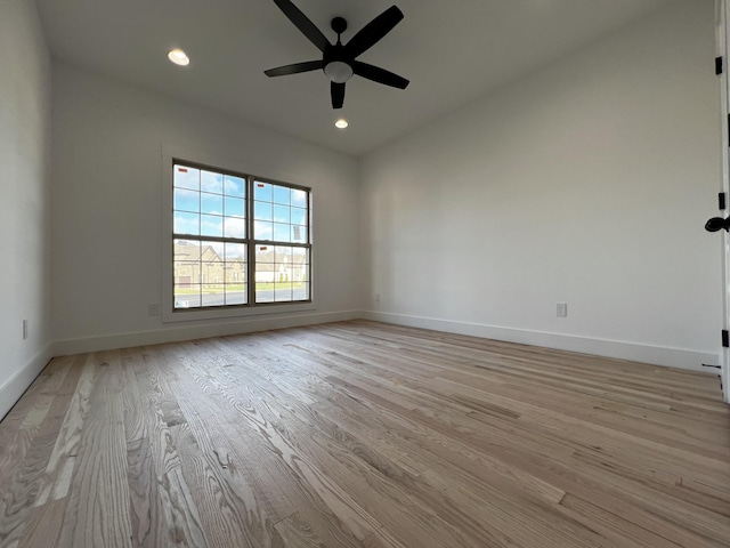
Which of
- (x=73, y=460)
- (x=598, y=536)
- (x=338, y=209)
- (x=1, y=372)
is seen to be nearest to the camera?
(x=598, y=536)

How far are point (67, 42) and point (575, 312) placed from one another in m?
5.02

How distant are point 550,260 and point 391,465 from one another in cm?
258

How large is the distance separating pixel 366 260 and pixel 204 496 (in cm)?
407

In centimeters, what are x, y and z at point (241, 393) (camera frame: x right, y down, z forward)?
(-74, 71, 176)

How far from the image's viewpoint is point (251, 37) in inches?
98.1

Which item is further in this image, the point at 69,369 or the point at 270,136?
the point at 270,136

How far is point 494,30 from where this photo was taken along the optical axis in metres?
2.43

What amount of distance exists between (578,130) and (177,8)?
3.45 m

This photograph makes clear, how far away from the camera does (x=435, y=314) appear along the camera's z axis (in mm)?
3830

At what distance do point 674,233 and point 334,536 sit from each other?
2.98 metres

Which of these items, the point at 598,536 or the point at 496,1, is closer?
the point at 598,536

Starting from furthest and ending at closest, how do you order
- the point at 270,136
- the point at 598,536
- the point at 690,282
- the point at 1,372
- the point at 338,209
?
the point at 338,209
the point at 270,136
the point at 690,282
the point at 1,372
the point at 598,536

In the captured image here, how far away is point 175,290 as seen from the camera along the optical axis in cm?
335

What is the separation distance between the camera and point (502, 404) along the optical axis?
1.59 meters

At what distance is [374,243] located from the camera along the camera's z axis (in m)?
4.71

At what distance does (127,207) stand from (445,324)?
3.75m

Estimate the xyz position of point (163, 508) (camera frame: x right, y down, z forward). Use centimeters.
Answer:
(-59, 69, 87)

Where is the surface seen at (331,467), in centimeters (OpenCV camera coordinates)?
(-12, 70, 107)

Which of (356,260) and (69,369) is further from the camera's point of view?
(356,260)

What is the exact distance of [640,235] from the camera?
2355mm

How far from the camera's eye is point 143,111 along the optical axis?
315 cm

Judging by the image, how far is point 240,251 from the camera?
3.88 metres
